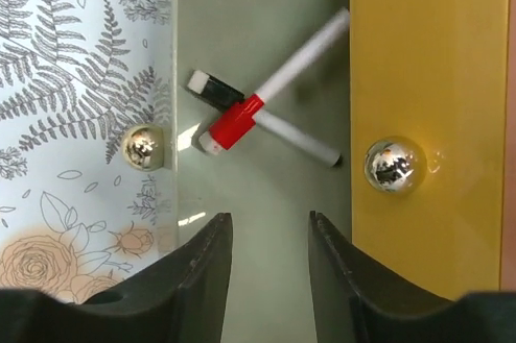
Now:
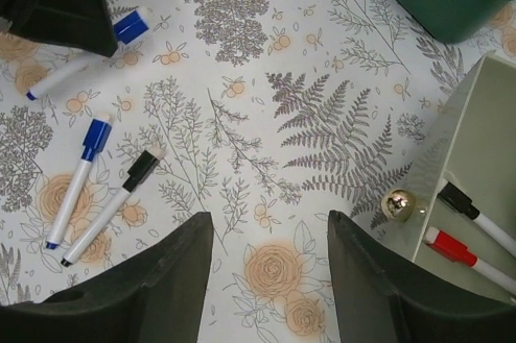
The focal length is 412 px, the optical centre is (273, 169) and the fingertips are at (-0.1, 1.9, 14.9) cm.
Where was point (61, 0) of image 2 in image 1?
out of view
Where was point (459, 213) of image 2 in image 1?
[232, 111]
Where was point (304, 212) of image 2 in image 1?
[41, 179]
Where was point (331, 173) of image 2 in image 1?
[55, 112]
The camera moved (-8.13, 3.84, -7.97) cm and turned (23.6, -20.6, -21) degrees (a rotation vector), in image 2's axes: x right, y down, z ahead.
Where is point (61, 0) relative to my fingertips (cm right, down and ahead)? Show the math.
In image 1: out of view, so can't triangulate
Estimated depth: about 24.4 cm
Right of the camera: about -12.7 cm
Down from the camera: about -10.2 cm
Offset = (right, down, depth) - fingertips = (-12.7, -10.2, 24.4) - (-0.1, 1.9, 14.9) = (-12.6, -12.1, 9.5) cm
Between the fingers? no
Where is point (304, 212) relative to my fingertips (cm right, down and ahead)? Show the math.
In image 1: (41, 179)
Lens distortion: small
With the camera's turn undone = (41, 179) rotated by (-23.6, 20.6, 21) degrees = (181, 290)
Parallax in x = 181 - 304 = -123 px
Pixels from centre = 181 - 273 = -92 px
Depth = (focal length * move right - pixels from centre * move ahead) / parallax = (412 * (-8.13) - (-92) * (-7.97)) / (-123) = (-3349.56 - 733.24) / (-123) = -4082.8 / (-123) = 33.2 cm
Right of the camera = (x - centre x) * depth / focal length = (304 - 273) * 33.2 / 412 = 2.5 cm
Down from the camera = (y - centre y) * depth / focal length = (212 - 169) * 33.2 / 412 = 3.5 cm
Offset = (right, down, depth) - fingertips = (2.5, 3.5, 33.2) - (-0.1, 1.9, 14.9) = (2.6, 1.6, 18.3) cm
Between the fingers? no
